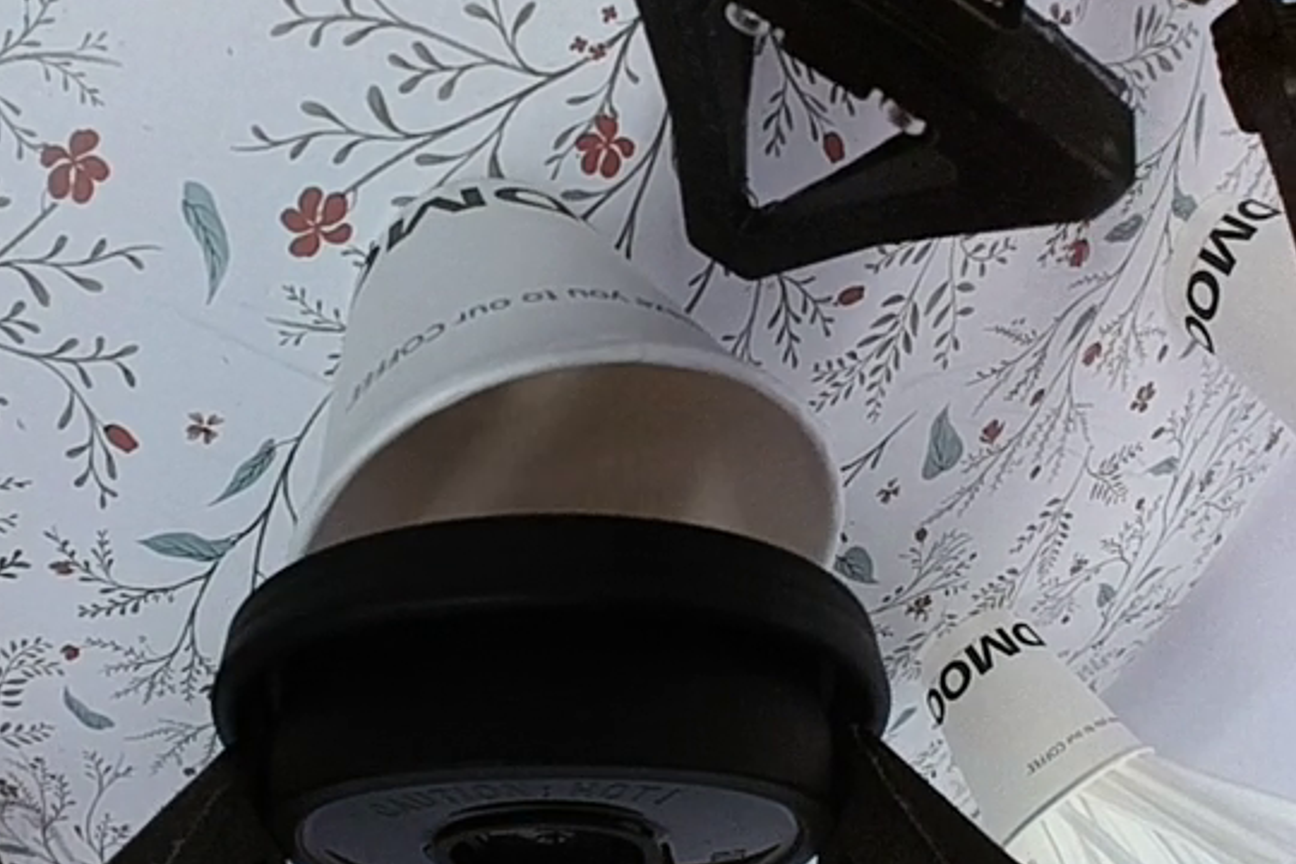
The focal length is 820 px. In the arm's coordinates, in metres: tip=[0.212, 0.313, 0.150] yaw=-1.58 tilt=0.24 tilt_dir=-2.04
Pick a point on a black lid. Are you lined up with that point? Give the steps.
Black lid: pixel (524, 730)
Going straight down, the gripper lands at: (551, 785)
Offset right in the picture ≈ -0.004 m
Offset up in the picture ≈ 0.028 m
Picture right, in the arm's axes = (cos(yaw), sin(yaw)) = (cos(-1.58), sin(-1.58)) = (-0.009, -1.000)
Picture up, in the arm's axes = (-sin(yaw), cos(yaw)) = (1.000, -0.009)
Move = offset right × picture right + offset up × picture up = -0.004 × (-0.009, -1.000) + 0.028 × (1.000, -0.009) = (0.028, 0.004) m
New position = tip + move = (0.212, 0.313) + (0.028, 0.004) = (0.240, 0.317) m
Length of the move = √(0.028² + 0.004²) = 0.028 m
Lined up (within 0.02 m)? 0.028 ≥ 0.02, so no
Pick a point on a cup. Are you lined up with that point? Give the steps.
Cup: pixel (519, 378)
Going straight down, the gripper lands at: (551, 785)
Offset right in the picture ≈ 0.006 m (as if seen from straight overhead; perspective puts the point's pixel left of the landing spot)
Offset up in the picture ≈ 0.034 m
Picture right, in the arm's axes = (cos(yaw), sin(yaw)) = (cos(-1.58), sin(-1.58)) = (-0.009, -1.000)
Picture up, in the arm's axes = (-sin(yaw), cos(yaw)) = (1.000, -0.009)
Move = offset right × picture right + offset up × picture up = 0.006 × (-0.009, -1.000) + 0.034 × (1.000, -0.009) = (0.034, -0.006) m
New position = tip + move = (0.212, 0.313) + (0.034, -0.006) = (0.246, 0.307) m
Length of the move = √(0.034² + (-0.006)²) = 0.035 m
Lined up (within 0.02 m)? 0.035 ≥ 0.02, so no
